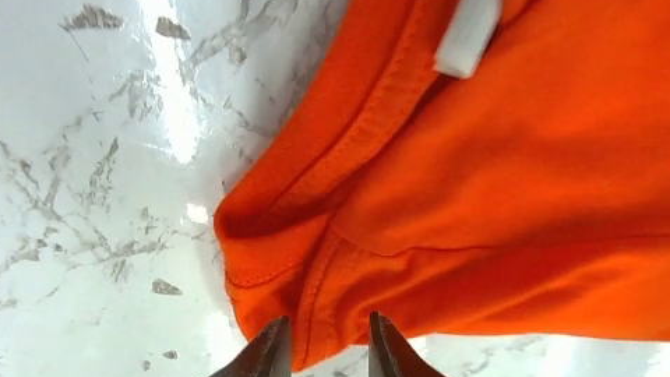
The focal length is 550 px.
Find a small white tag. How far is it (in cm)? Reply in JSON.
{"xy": [479, 11], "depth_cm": 13.9}
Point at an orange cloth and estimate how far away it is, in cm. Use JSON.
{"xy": [578, 189], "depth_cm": 17.8}
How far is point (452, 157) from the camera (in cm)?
16.7
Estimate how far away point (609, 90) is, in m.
0.161
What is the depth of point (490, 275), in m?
0.188
